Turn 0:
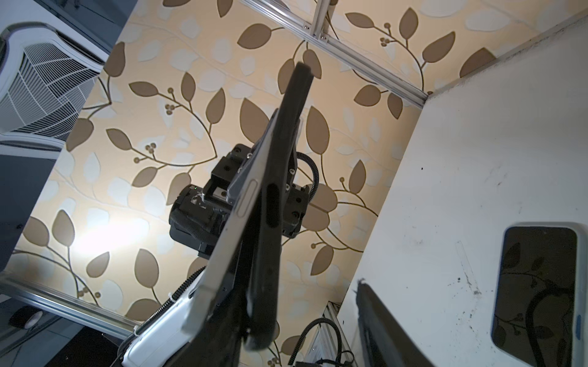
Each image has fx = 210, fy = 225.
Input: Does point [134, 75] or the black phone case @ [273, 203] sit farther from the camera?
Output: point [134, 75]
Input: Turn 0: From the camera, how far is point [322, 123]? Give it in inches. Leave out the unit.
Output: 27.7
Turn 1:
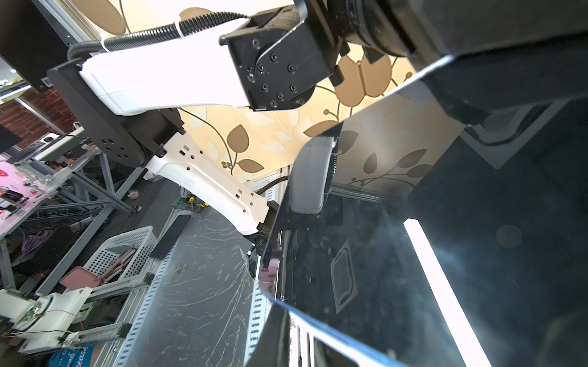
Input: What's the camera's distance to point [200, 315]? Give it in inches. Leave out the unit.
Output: 19.2
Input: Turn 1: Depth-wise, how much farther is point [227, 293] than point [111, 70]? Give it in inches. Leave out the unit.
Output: 11.9
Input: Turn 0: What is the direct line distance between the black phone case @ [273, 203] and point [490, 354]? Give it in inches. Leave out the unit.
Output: 14.4
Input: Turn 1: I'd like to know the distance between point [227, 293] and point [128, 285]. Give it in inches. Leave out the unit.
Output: 15.5
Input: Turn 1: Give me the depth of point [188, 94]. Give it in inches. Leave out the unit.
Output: 7.4
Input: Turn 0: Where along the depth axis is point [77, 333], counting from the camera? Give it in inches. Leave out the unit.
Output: 25.5
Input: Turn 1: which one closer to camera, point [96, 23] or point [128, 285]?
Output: point [96, 23]
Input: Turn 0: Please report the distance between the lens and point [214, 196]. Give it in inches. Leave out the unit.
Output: 8.0
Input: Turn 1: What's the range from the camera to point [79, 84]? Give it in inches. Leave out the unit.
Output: 8.0
